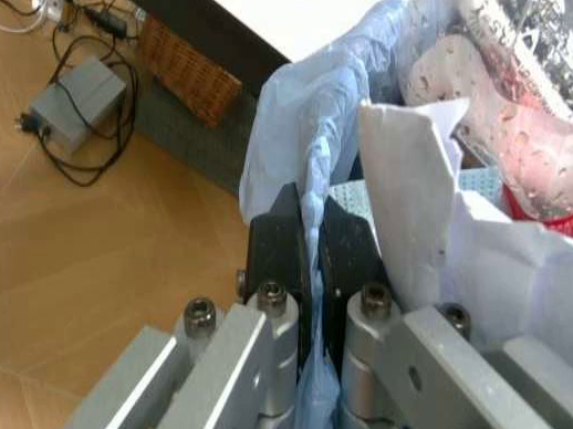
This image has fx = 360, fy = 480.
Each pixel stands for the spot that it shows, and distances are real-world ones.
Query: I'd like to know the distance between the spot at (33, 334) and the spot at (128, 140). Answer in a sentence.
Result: That's roughly 48.1 centimeters.
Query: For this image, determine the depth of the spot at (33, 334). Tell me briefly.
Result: Approximately 73.4 centimeters.
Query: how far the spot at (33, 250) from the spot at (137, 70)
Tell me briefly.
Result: Around 55.4 centimeters.
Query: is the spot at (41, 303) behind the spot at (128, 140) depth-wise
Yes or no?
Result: No.
